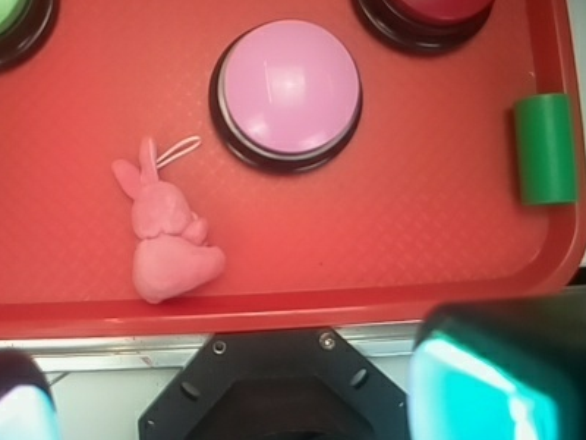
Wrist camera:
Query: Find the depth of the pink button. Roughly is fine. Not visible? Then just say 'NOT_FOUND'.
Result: about 258 mm
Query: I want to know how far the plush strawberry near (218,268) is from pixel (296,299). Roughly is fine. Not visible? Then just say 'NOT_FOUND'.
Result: NOT_FOUND
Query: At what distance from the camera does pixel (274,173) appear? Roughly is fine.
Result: about 288 mm
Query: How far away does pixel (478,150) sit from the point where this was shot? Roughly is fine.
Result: about 301 mm
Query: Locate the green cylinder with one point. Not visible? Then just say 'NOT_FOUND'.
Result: (545,148)
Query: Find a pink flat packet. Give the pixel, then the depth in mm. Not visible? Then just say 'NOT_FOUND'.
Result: NOT_FOUND
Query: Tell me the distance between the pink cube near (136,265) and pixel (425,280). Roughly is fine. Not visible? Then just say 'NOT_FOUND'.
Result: NOT_FOUND
